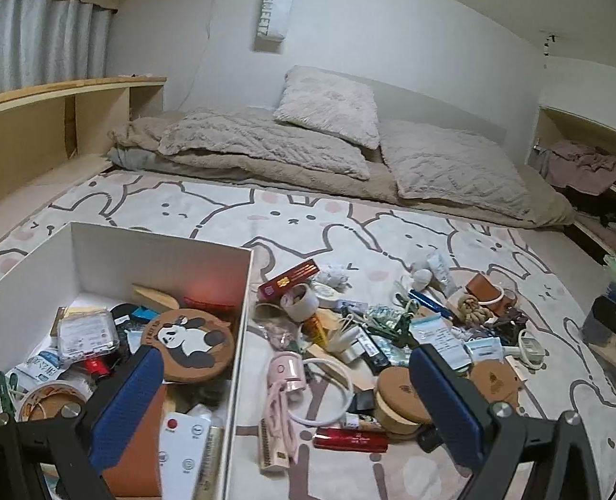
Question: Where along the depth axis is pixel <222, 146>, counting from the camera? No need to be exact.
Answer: Approximately 82 cm.

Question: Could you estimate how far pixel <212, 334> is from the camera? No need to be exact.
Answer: That's 29 cm.

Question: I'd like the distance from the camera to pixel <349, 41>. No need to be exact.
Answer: About 103 cm.

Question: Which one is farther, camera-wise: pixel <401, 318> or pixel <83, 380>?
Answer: Pixel <401, 318> is the more distant one.

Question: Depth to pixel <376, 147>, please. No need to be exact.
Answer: About 103 cm from the camera.

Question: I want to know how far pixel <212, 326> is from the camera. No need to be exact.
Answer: The depth is 29 cm.

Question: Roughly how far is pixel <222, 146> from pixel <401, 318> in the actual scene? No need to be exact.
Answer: About 70 cm apart.

